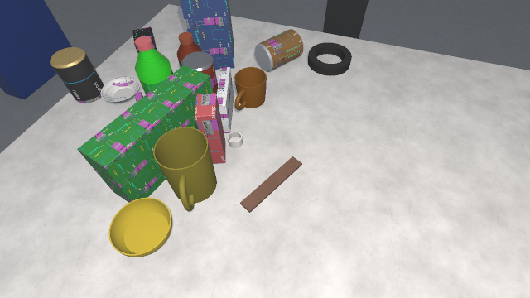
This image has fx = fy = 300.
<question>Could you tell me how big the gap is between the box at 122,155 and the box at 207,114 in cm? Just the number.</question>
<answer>1.6</answer>
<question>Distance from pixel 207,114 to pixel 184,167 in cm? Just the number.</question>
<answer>14.6</answer>
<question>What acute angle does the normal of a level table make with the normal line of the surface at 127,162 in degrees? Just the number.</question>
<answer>90</answer>
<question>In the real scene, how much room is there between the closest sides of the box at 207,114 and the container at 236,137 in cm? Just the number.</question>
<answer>0.6</answer>
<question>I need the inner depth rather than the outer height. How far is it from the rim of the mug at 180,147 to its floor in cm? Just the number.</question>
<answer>11.3</answer>
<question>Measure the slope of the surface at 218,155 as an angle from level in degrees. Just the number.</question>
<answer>90</answer>
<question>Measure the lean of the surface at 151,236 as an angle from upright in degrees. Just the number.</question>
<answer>90</answer>
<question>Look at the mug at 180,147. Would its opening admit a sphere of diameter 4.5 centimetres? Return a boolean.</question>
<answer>true</answer>
